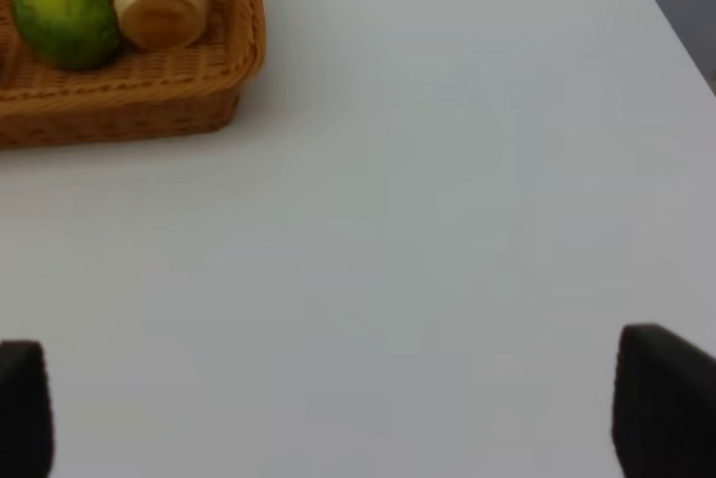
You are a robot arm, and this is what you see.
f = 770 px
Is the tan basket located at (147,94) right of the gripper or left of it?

Left.

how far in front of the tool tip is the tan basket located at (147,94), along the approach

0.376m.

